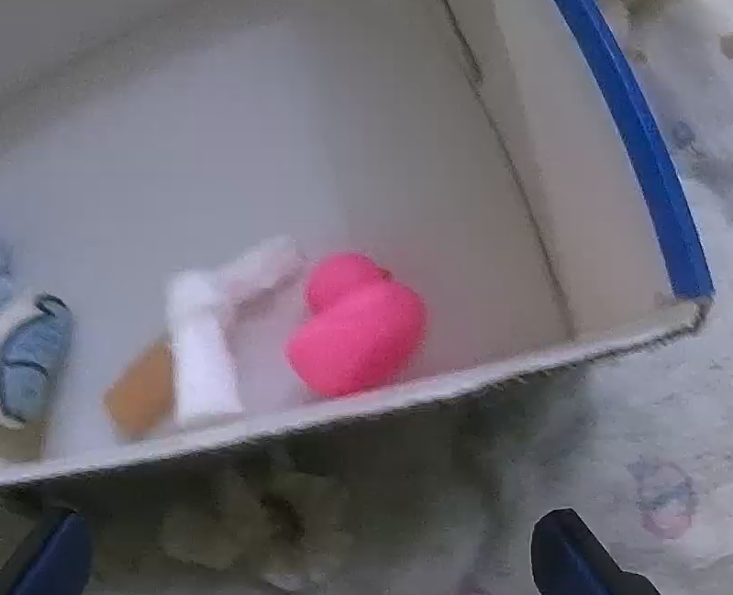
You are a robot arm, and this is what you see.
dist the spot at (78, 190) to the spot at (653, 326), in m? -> About 0.260 m.
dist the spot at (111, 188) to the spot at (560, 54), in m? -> About 0.213 m.
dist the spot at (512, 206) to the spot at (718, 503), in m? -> About 0.130 m.
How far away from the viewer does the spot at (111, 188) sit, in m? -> About 0.248 m.
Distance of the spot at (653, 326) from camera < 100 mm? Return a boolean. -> True
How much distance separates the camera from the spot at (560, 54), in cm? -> About 11.3 cm.
